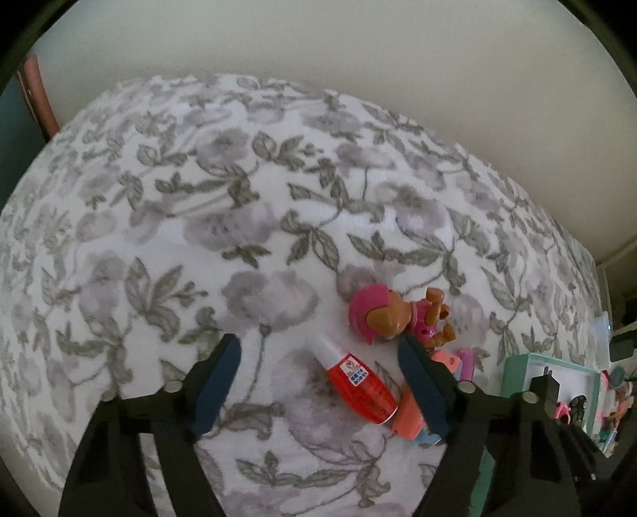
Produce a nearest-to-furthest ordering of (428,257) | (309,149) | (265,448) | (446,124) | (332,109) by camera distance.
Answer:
(265,448) < (428,257) < (309,149) < (332,109) < (446,124)

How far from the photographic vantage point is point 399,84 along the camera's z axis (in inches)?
10.82

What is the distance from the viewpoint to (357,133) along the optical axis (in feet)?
0.847

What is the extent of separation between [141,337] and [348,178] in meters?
0.230

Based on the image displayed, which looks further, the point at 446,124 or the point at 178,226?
the point at 446,124

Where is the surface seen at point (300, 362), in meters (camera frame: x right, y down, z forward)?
(-0.012, 0.061, 0.159)

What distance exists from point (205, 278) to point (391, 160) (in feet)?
0.747

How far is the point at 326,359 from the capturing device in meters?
0.150

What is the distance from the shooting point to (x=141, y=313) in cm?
15.1

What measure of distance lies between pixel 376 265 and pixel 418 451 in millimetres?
157

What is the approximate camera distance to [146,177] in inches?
7.82

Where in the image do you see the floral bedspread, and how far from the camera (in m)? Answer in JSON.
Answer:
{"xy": [239, 223], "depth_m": 0.181}

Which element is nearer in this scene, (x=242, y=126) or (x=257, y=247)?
(x=257, y=247)

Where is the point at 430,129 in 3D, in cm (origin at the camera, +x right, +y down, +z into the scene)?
(18.3, -23.3, 31.4)

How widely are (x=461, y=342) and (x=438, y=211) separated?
0.405ft

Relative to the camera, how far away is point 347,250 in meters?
0.195

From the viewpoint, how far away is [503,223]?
244 millimetres

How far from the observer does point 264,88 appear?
0.930 feet

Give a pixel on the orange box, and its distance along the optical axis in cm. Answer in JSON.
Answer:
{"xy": [410, 414], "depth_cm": 13.6}

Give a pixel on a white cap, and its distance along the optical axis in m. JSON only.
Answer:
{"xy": [326, 351], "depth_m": 0.152}
